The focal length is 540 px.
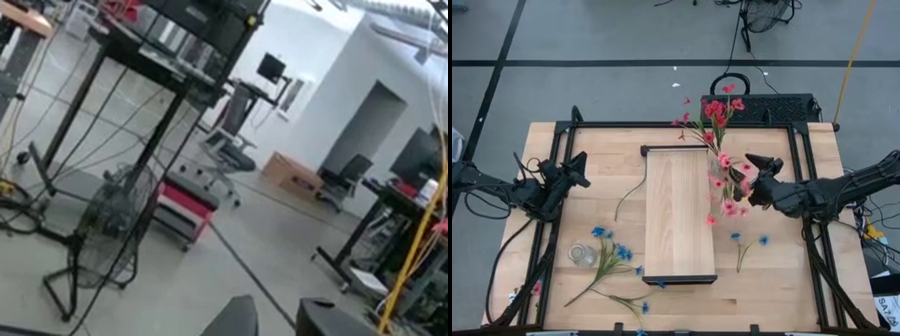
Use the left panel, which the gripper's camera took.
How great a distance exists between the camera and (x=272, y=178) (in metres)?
4.79

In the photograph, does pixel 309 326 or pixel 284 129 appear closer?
pixel 309 326

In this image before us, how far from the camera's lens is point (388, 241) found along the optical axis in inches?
163.02

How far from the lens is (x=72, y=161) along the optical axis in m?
2.86

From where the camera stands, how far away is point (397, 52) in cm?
468.2

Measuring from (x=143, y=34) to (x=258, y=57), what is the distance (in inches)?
86.93

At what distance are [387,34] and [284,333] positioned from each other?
2894 mm

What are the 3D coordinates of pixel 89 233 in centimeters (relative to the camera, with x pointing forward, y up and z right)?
(208.9, -25.4, -52.2)

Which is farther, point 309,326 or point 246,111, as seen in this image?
point 246,111

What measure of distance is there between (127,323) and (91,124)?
1340mm

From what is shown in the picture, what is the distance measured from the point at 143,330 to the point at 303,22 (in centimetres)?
331.4

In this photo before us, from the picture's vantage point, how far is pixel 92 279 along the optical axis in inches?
80.14

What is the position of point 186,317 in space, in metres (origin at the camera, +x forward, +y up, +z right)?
(2.412, -0.676, -0.171)

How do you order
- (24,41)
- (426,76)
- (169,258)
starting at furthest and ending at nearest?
(426,76)
(169,258)
(24,41)

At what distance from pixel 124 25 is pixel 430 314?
126.86 inches

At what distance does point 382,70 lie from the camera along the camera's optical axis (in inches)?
184.81

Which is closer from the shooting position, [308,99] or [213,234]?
[213,234]

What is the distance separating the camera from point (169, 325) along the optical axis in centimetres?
226.9

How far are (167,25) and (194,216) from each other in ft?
3.79

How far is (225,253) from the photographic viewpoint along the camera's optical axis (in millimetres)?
3490

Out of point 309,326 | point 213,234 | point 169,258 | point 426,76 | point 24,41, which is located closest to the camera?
point 309,326

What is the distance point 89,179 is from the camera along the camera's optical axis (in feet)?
9.18

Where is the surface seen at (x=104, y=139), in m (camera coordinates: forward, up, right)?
(3.130, 0.159, -0.684)
